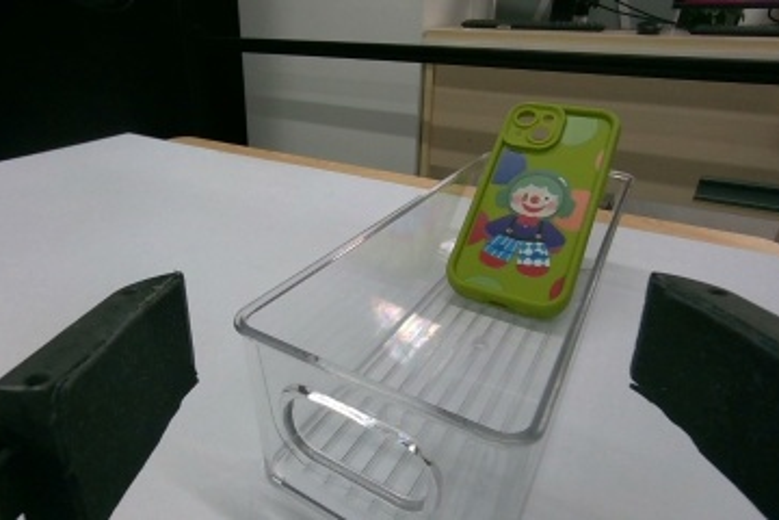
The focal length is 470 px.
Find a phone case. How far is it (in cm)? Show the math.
Location: (524, 232)
Edge pixels: (478, 186), (592, 221)
Span in the image = √((592 − 478)² + (221 − 186)²) = 119 px
True span ≈ 7.5 cm
Depth = focal length × true span ÷ span in the image = 470 × 7.5 ÷ 119 = 29.6 cm
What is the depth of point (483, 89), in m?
1.434
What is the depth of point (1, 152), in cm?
122.6
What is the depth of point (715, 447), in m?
0.075
